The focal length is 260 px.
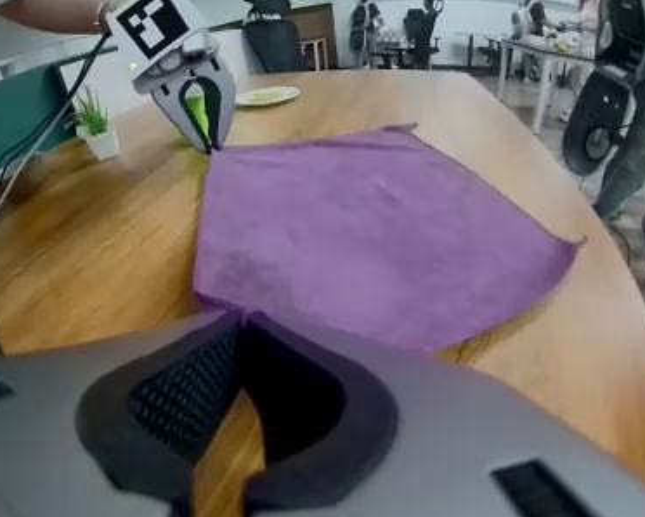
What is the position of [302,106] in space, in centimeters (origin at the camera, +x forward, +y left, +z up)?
(45.8, 2.8, 29.4)

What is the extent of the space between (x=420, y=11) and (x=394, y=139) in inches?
214.07

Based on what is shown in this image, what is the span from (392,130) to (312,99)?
0.238 m

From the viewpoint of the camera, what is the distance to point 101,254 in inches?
7.36

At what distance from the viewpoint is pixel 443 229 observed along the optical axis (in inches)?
8.39

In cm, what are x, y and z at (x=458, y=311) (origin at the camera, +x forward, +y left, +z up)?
(16.4, -8.3, -3.4)

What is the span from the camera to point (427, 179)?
26.3 cm

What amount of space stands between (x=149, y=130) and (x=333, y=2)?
5330mm

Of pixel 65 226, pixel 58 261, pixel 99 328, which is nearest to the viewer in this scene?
pixel 99 328

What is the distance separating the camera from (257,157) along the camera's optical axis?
1.004 ft

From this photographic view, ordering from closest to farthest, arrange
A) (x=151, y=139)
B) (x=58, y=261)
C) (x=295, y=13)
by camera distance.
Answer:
(x=58, y=261), (x=151, y=139), (x=295, y=13)

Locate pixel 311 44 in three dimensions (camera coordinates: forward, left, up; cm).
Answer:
(396.8, -1.0, 401.9)

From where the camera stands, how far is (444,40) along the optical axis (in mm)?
3736

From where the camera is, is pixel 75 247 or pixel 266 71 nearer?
pixel 75 247

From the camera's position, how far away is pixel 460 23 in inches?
134.52

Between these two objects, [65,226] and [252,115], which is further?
[252,115]

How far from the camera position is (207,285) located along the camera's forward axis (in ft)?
0.573

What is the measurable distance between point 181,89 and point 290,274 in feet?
0.756

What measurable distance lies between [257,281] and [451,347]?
124 millimetres

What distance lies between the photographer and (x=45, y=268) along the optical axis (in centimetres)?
16.7

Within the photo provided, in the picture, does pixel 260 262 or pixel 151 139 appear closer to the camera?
pixel 260 262

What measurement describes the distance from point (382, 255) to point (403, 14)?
5.660 metres

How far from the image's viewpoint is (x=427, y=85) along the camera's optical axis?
545 millimetres
